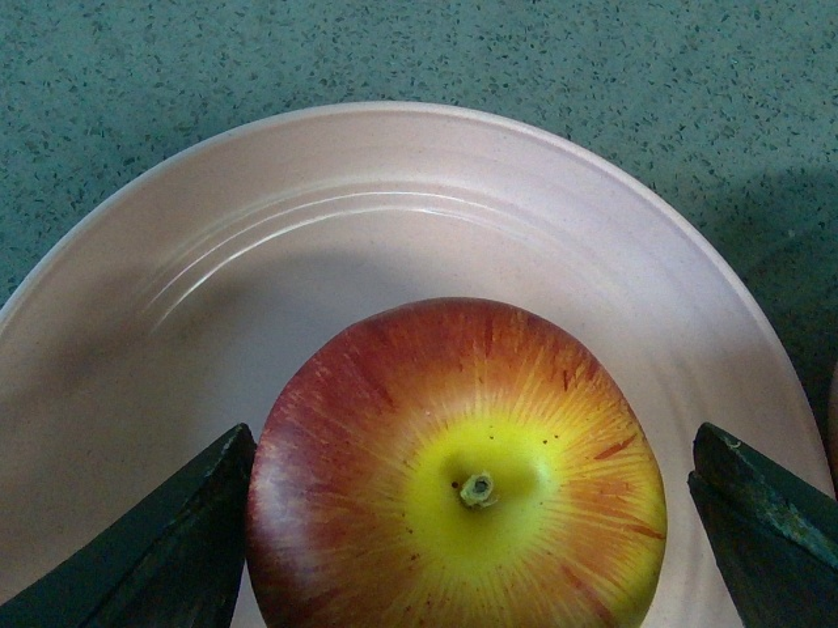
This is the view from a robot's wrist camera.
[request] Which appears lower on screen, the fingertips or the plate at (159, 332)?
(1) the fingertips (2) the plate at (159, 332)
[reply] 1
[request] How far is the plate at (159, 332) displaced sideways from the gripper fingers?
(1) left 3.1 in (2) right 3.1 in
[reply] 1
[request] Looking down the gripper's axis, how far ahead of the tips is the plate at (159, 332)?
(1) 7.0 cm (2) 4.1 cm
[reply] 2
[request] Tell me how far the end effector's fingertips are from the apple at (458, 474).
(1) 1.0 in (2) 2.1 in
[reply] 1
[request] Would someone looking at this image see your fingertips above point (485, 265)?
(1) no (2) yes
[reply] 1
